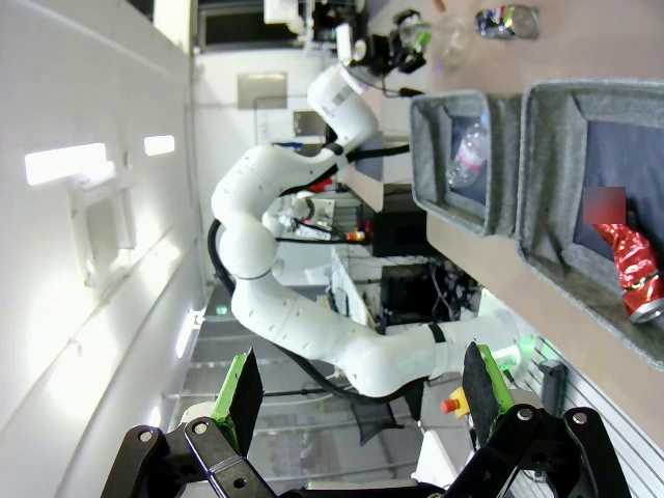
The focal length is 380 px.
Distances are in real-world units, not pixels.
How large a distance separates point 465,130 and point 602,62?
1.188 feet

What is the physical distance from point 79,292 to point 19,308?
0.655 m

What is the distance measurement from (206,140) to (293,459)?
4.477 metres

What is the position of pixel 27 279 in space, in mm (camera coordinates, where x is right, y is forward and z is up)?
(-1655, 1540, -127)

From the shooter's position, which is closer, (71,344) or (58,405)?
(58,405)

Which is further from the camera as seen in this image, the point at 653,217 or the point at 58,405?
the point at 58,405

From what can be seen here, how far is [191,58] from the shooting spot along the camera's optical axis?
4.848 metres

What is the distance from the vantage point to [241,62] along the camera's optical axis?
4.989 m

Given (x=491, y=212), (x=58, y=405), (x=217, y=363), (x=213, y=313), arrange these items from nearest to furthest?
(x=491, y=212), (x=58, y=405), (x=217, y=363), (x=213, y=313)

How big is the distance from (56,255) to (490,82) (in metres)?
2.357

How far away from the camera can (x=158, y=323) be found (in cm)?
357.3

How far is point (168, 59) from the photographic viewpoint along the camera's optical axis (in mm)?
3995

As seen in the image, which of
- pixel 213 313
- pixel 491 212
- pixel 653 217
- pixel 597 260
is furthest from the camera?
pixel 213 313

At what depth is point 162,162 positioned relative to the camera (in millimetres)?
3970

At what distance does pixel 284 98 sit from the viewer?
521.1cm

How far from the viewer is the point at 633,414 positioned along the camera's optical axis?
303mm

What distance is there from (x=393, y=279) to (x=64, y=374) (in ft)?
7.565

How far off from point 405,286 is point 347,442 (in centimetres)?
165.0

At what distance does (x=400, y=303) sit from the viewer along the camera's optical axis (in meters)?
2.807

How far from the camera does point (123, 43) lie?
2.684 m

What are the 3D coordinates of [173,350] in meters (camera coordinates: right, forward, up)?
(-1.830, 3.905, -1.061)

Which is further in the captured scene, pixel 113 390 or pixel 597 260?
pixel 113 390

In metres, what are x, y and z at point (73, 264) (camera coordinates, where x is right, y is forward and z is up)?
(-1.708, 2.041, -0.053)
